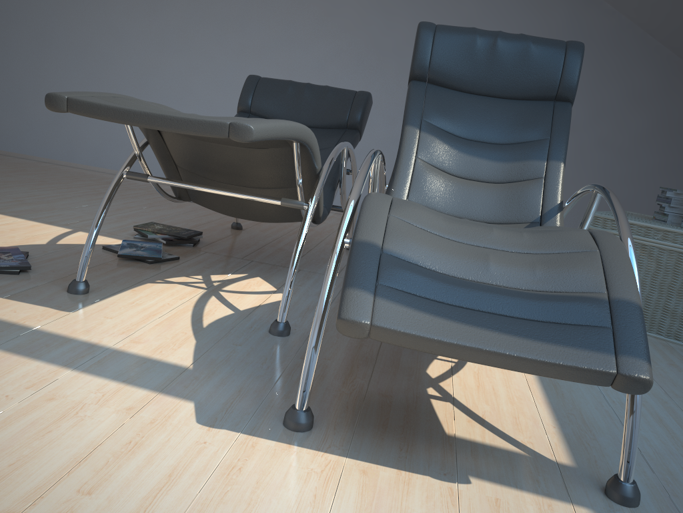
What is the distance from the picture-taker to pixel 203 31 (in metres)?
5.17

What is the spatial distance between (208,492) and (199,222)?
2.86 m

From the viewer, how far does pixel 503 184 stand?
2.40 m

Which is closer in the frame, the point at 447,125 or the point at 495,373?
the point at 495,373

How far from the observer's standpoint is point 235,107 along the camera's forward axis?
5244 millimetres

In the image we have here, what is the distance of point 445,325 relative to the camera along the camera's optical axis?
1.21 m

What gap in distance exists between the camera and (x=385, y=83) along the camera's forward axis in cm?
500

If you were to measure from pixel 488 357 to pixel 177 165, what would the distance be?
5.77 ft

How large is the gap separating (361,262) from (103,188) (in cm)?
385

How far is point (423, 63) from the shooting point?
2604mm

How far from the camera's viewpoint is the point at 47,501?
3.41ft

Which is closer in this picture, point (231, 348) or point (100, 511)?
point (100, 511)

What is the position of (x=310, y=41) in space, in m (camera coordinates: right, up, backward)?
(-0.26, 1.83, -5.04)

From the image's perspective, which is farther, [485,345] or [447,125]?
[447,125]

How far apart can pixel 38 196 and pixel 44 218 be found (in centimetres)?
73

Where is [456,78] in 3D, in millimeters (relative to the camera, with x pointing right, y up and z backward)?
(508, 785, -2613)

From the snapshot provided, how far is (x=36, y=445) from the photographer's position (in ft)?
3.93

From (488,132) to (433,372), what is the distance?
1.13 meters

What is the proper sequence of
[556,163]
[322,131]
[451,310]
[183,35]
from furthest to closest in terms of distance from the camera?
[183,35]
[322,131]
[556,163]
[451,310]

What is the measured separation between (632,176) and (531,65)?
2730 mm

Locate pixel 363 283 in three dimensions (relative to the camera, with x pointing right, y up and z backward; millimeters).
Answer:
(48, -58, -1281)

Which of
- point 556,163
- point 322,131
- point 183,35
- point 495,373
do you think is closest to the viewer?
point 495,373

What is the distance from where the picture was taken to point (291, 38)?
16.6 ft
